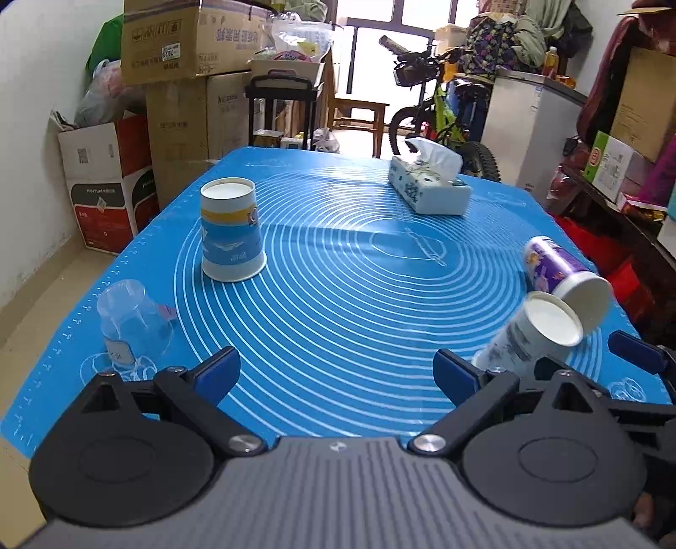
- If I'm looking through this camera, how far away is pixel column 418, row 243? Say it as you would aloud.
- thirty-eight centimetres
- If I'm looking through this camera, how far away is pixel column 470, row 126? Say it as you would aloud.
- one hundred eighty-four centimetres
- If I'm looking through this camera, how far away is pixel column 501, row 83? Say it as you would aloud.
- one hundred forty-two centimetres
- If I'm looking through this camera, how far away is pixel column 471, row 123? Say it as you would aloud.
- one hundred eighty-two centimetres
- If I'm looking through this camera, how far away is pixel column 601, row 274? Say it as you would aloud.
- eighty-four centimetres
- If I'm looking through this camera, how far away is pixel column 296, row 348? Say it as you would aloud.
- twenty-four centimetres
